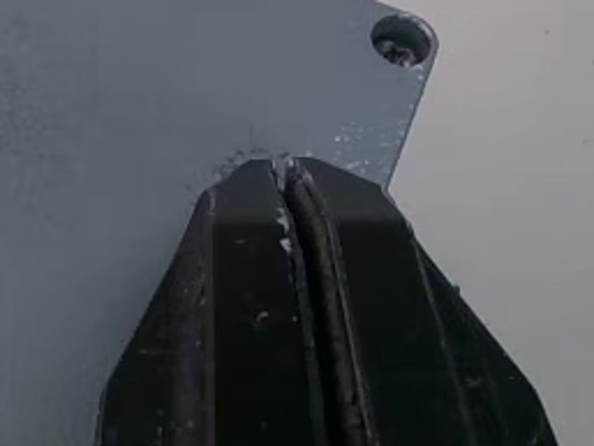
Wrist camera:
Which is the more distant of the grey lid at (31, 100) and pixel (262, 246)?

the grey lid at (31, 100)

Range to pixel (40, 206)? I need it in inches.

4.0in

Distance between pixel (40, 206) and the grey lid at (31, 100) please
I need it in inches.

0.5in

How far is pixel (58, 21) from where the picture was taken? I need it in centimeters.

11.0cm

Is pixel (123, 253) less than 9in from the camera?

yep

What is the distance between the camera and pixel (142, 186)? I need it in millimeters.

104mm

